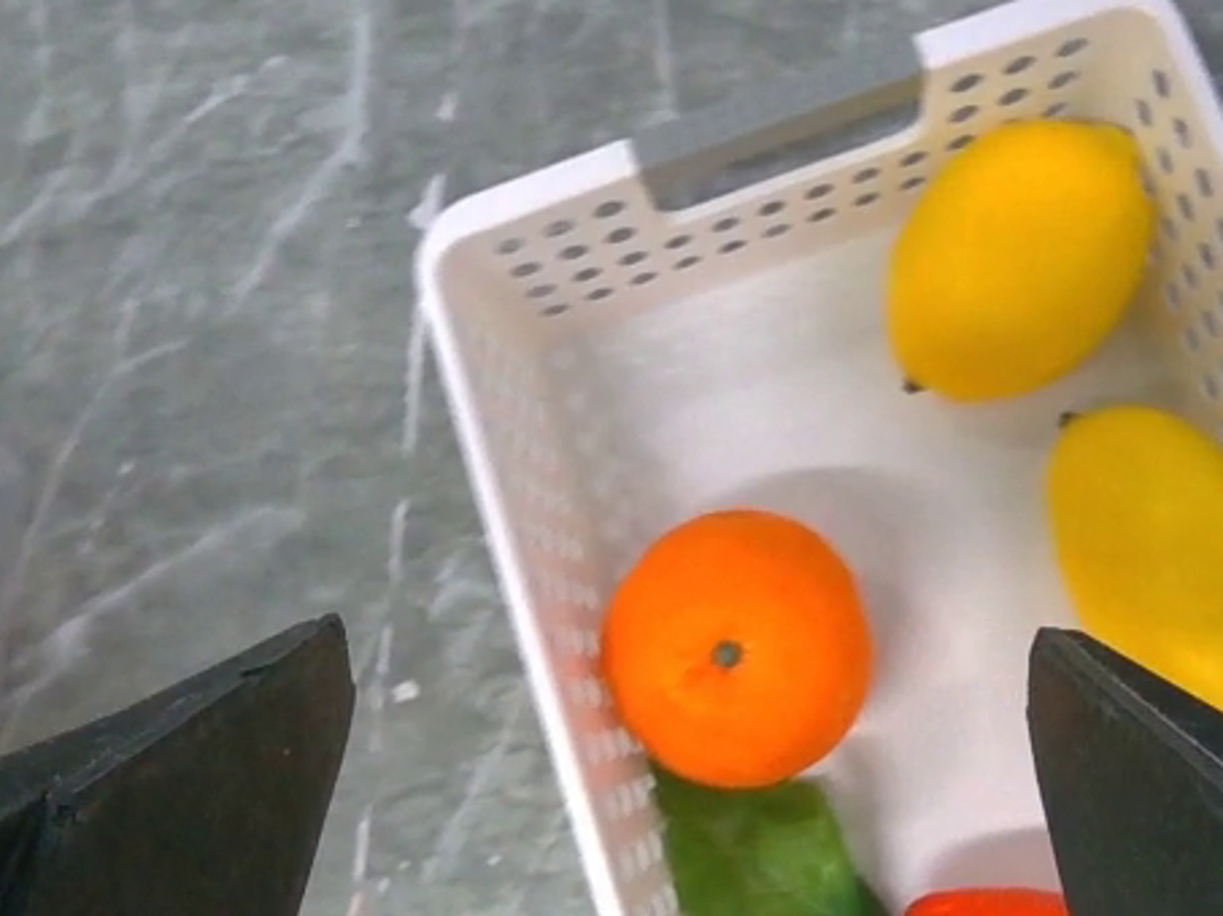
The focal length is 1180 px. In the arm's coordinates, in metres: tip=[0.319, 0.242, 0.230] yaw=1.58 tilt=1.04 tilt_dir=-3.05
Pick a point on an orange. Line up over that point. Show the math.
Orange: at (735, 647)
Where the gripper would land: (796, 678)
Error right in the image ≈ -0.015 m
Error up in the image ≈ 0.007 m
Image right, in the arm's axes = (cos(yaw), sin(yaw)) = (cos(1.58), sin(1.58)) = (-0.009, 1.000)
Image up, in the arm's axes = (-sin(yaw), cos(yaw)) = (-1.000, -0.009)
Move = error right · image right + error up · image up = -0.015 · (-0.009, 1.000) + 0.007 · (-1.000, -0.009) = (-0.007, -0.015) m
Goal = tip + move = (0.319, 0.242) + (-0.007, -0.015) = (0.312, 0.227) m
Length of the move = √((-0.007)² + (-0.015)²) = 0.017 m
Lined up already (within 0.02 m)? 0.017 < 0.02, so yes
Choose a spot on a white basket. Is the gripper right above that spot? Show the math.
White basket: at (500, 444)
Where the gripper would land: (796, 678)
Error right in the image ≈ -0.079 m
Error up in the image ≈ 0.062 m
Image right, in the arm's axes = (cos(yaw), sin(yaw)) = (cos(1.58), sin(1.58)) = (-0.009, 1.000)
Image up, in the arm's axes = (-sin(yaw), cos(yaw)) = (-1.000, -0.009)
Move = error right · image right + error up · image up = -0.079 · (-0.009, 1.000) + 0.062 · (-1.000, -0.009) = (-0.061, -0.080) m
Goal = tip + move = (0.319, 0.242) + (-0.061, -0.080) = (0.258, 0.162) m
Length of the move = √((-0.061)² + (-0.080)²) = 0.101 m
Lined up (within 0.02 m)? 0.101 ≥ 0.02, so no
